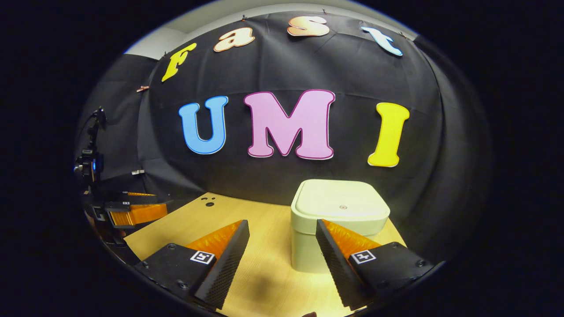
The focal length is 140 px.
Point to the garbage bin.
[339, 220]
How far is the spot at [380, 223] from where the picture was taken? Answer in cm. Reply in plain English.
The spot at [380, 223] appears at a camera distance of 18.8 cm.
